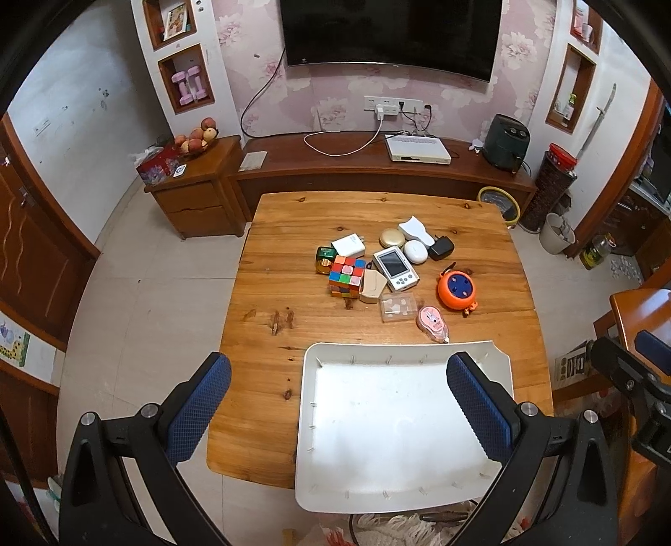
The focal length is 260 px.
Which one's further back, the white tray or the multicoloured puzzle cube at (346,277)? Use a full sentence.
Comparing the multicoloured puzzle cube at (346,277) and the white tray, the more distant object is the multicoloured puzzle cube.
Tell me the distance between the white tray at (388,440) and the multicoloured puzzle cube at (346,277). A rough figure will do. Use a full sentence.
The actual distance between the white tray at (388,440) and the multicoloured puzzle cube at (346,277) is close to 0.28 m.
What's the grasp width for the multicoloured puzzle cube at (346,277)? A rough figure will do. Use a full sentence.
A gripper closing on the multicoloured puzzle cube at (346,277) needs an opening of about 0.06 m.
